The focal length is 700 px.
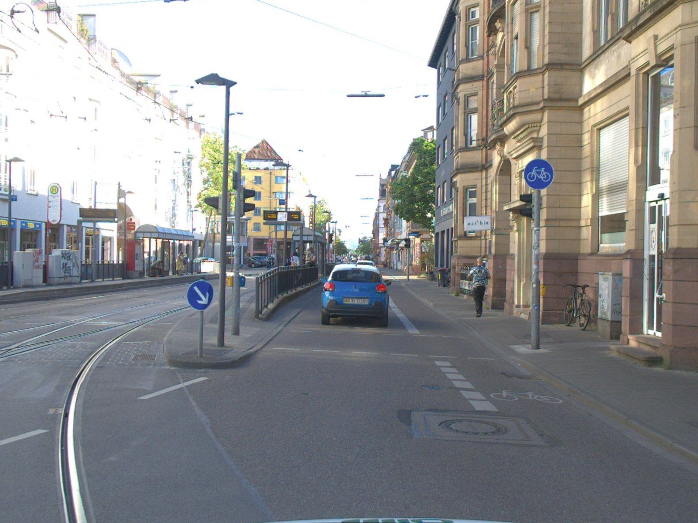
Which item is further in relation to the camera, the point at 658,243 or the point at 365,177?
the point at 365,177

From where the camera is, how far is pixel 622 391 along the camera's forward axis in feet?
25.7

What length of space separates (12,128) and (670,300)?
129 feet

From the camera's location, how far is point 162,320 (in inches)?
653

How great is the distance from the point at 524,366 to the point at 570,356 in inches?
31.7

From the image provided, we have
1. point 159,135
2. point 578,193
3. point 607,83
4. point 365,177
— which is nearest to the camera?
point 607,83

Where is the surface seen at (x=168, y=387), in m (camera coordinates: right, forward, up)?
(-1.84, 7.23, -1.23)

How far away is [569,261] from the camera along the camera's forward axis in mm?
18102

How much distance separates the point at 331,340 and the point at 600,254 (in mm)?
7469

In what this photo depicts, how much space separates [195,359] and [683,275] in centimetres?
724

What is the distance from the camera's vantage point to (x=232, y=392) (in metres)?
7.05

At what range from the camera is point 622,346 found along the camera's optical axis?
38.6 ft

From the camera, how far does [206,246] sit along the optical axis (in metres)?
76.7

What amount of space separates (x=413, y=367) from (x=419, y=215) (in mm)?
51474

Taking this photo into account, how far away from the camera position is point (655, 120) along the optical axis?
1217 cm

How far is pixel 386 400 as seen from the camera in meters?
7.02

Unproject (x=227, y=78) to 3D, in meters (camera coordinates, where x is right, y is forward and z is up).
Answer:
(-2.10, 12.15, 3.01)

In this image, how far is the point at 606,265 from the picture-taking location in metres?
15.3

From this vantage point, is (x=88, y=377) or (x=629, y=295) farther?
(x=629, y=295)

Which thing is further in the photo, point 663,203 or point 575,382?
point 663,203

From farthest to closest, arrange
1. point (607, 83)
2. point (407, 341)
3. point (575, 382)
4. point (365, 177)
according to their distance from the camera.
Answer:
point (365, 177), point (607, 83), point (407, 341), point (575, 382)

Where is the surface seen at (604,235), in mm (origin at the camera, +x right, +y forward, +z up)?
(6334, 17329, 625)

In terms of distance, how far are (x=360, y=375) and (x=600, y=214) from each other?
10.9 m
